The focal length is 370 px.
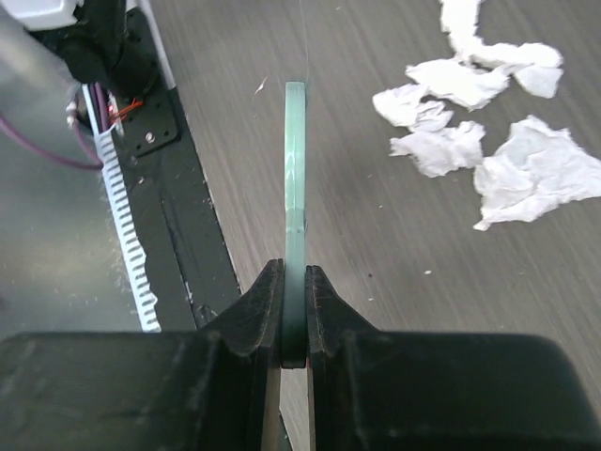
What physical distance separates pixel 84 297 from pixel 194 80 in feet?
0.979

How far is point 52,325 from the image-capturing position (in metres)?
0.449

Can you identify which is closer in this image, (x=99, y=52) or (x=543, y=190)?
(x=543, y=190)

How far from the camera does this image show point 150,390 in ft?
0.103

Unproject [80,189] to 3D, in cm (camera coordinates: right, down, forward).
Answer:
(-28.5, -4.6, 46.8)

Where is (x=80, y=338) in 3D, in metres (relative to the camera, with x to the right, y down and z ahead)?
(-0.021, 0.011, 0.034)

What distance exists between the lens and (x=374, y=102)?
393 mm

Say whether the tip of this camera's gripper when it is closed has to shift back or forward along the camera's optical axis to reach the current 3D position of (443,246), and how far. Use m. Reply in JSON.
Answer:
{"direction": "forward", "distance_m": 0.211}

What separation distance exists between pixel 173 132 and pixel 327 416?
43.3 centimetres

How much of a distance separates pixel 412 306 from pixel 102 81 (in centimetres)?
40.3

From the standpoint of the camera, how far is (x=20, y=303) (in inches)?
18.27

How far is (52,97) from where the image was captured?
1.645 feet

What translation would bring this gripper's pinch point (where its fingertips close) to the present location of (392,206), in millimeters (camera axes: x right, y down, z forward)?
(96, -37, 227)

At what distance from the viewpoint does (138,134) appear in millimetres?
451

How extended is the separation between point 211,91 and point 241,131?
68mm

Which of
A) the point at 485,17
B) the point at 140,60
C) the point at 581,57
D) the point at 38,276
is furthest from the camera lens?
the point at 38,276

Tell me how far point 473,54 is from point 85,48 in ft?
1.224

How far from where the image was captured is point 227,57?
446 mm

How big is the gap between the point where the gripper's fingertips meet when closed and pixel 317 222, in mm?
244

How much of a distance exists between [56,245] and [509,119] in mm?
544

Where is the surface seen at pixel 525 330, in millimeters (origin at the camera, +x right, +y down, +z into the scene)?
(205, 96, 334)

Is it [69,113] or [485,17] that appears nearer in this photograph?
[485,17]

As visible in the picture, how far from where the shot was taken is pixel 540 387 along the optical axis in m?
0.032

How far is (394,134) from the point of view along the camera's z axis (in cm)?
38.7

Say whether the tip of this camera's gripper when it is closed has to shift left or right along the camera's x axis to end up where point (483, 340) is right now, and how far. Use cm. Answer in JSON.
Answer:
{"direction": "right", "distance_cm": 2.0}

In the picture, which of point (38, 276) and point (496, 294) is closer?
point (496, 294)

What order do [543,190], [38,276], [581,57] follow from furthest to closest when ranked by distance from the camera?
[38,276] > [581,57] > [543,190]
